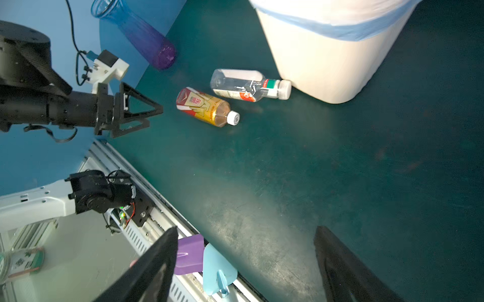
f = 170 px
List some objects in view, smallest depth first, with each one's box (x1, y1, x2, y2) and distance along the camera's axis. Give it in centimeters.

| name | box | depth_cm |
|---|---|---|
| white trash bin | [250, 0, 421, 104] | 23.7 |
| light blue plastic scoop | [203, 244, 238, 301] | 35.0 |
| purple plastic scoop | [174, 234, 205, 275] | 38.3 |
| clear plastic bottle | [210, 69, 292, 102] | 40.8 |
| clear plastic bottle | [176, 87, 240, 127] | 41.3 |
| purple glass vase | [91, 0, 176, 70] | 57.1 |

